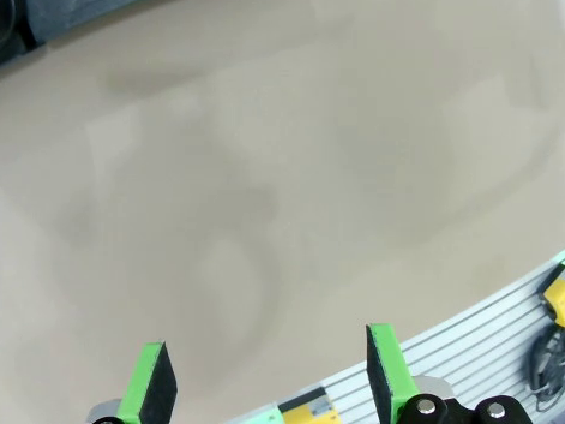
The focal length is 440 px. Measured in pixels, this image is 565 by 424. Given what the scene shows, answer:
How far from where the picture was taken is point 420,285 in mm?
440

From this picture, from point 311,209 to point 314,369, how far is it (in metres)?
0.169

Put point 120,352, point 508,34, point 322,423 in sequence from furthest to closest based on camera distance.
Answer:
1. point 322,423
2. point 508,34
3. point 120,352

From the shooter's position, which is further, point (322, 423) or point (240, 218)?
point (322, 423)

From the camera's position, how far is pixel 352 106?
0.383 metres

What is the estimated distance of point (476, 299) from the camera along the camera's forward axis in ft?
1.526

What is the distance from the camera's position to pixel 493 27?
0.401 meters

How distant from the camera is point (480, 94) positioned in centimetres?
41.2

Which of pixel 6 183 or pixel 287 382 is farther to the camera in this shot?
pixel 287 382

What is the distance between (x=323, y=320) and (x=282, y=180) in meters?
0.145

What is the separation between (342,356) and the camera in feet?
1.430

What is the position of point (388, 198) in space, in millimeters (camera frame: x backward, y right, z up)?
(-410, 101, 13)

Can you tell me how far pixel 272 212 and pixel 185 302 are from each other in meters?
0.114

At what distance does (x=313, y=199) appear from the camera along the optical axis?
393mm

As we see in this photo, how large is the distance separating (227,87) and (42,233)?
0.668 feet

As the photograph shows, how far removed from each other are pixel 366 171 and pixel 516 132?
19.3cm

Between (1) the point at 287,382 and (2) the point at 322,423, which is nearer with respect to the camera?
(1) the point at 287,382

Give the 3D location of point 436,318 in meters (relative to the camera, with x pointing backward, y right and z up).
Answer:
(-0.455, 0.172, -0.117)

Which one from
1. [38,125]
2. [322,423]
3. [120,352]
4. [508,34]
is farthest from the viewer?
[322,423]

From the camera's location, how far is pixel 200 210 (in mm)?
370

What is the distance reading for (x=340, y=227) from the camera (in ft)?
1.327

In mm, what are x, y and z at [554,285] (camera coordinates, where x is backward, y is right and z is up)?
(-643, 471, -121)

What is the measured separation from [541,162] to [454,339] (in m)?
0.320
